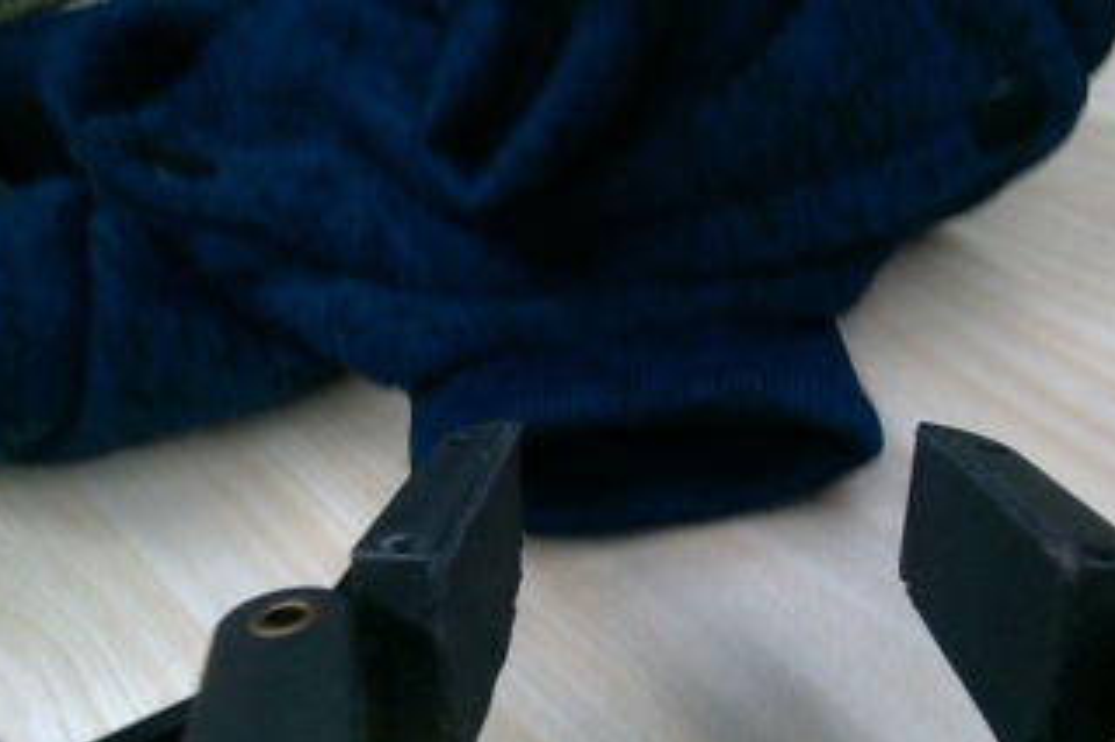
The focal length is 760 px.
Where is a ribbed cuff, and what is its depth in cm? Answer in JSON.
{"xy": [688, 426], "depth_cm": 16.0}
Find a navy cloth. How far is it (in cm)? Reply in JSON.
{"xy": [545, 210], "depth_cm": 15.5}
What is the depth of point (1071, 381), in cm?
17.2
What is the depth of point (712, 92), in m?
0.147
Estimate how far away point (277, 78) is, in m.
0.163
